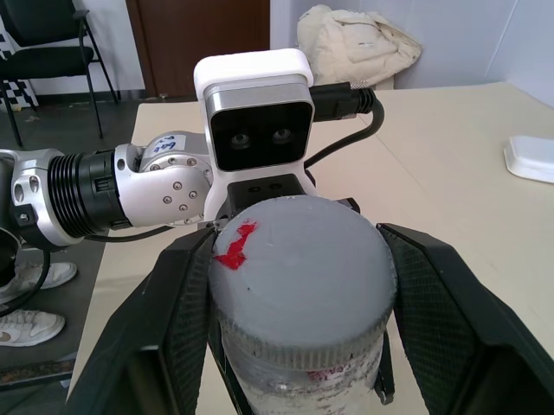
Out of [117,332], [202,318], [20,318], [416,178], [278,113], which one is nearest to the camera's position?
[117,332]

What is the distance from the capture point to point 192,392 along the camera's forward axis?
0.073 meters

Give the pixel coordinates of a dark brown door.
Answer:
(196, 38)

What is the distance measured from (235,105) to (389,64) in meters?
1.044

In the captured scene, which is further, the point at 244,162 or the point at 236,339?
the point at 244,162

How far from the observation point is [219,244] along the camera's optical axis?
9.2cm

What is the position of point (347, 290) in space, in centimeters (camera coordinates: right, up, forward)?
(1.7, -2.0, 7.8)

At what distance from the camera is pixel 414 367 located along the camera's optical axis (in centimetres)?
8.0

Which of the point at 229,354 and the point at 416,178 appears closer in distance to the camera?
the point at 229,354

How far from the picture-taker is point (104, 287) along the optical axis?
0.310 metres

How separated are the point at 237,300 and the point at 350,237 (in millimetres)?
33

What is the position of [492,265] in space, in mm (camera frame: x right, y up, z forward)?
(223, -64, 345)

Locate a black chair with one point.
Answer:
(48,38)

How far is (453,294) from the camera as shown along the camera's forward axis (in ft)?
0.209

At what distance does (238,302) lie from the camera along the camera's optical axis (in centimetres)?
7.9

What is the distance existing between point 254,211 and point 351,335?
0.139ft

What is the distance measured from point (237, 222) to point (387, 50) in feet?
3.543

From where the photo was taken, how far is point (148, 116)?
0.567 metres

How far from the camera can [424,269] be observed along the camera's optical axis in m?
0.075
